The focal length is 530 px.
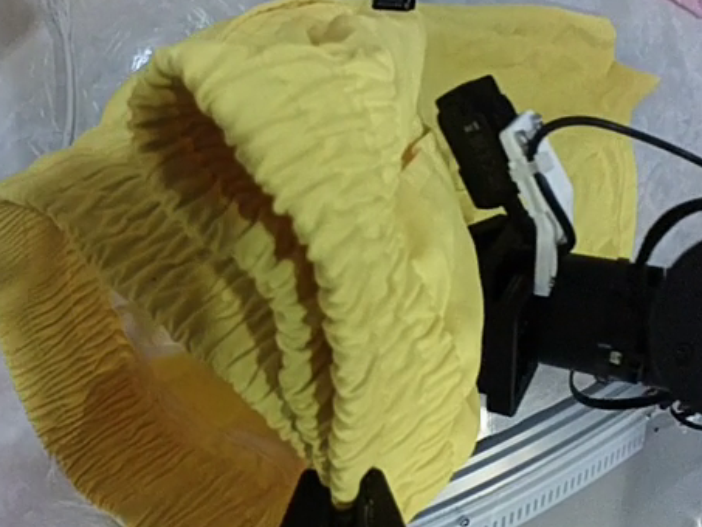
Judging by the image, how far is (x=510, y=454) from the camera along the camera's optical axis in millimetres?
474

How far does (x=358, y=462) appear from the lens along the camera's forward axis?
0.085 metres

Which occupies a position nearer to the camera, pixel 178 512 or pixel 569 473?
pixel 178 512

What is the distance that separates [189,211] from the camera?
0.088m

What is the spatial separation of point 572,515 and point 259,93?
0.643 metres

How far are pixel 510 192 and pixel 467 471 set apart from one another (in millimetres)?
327

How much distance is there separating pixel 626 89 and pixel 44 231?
0.464 m

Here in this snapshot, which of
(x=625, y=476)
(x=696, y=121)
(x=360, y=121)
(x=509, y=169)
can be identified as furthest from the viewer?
(x=625, y=476)

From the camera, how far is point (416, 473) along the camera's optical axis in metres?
0.101

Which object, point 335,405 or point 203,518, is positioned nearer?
point 335,405

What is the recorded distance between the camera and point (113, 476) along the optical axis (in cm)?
16.1

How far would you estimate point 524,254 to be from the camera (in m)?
0.231

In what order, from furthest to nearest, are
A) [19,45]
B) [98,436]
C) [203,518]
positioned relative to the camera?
[19,45]
[98,436]
[203,518]

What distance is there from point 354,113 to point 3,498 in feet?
1.265

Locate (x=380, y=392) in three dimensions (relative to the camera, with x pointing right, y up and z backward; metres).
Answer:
(0.005, -0.021, -0.085)

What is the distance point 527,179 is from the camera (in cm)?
20.7

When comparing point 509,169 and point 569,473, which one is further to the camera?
point 569,473

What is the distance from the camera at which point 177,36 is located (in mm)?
287

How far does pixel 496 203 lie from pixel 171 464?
167mm

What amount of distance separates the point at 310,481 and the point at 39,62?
0.290 meters

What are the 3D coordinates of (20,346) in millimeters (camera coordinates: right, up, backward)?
(-117, -32, -162)

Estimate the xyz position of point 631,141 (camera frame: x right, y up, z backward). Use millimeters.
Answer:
(265, 110, -441)

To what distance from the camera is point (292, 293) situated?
3.12 inches
